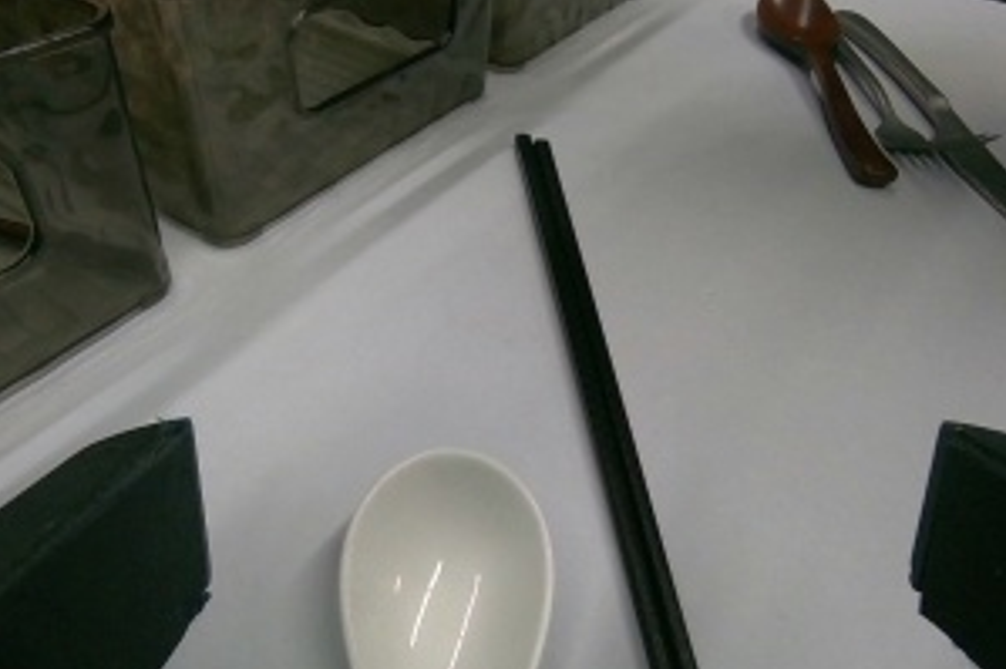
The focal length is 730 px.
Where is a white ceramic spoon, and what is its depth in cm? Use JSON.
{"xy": [445, 606], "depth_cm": 14.3}
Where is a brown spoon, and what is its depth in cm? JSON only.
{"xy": [832, 75], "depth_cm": 34.2}
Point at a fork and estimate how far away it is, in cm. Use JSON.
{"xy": [896, 119], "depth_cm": 33.1}
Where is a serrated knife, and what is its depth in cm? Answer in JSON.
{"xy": [997, 169], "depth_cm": 30.8}
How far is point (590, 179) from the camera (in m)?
0.278
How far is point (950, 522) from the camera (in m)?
0.076
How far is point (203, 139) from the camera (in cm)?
20.2
